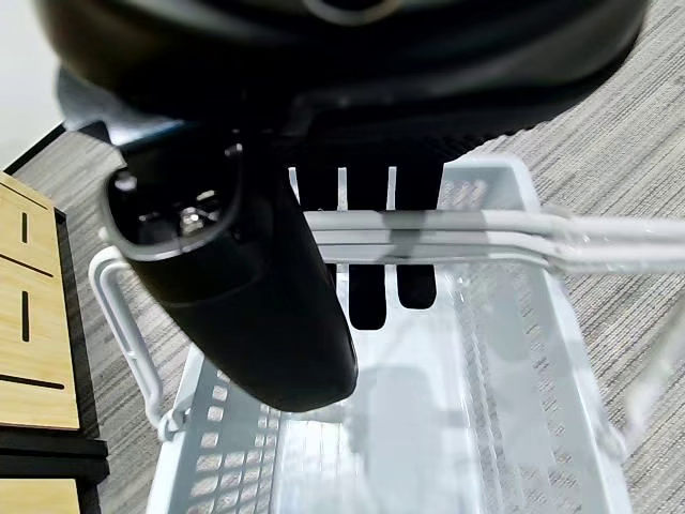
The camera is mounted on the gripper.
Along the camera's viewing axis, the surface at 565,135 is 759 millimeters out.
The surface at 605,153 and the surface at 645,199 sit about 139 millimeters from each other.
The surface at 581,252 has a depth from the camera of 122 millimeters.
The estimated depth of the surface at 628,192 from the camera is 648 millimeters.
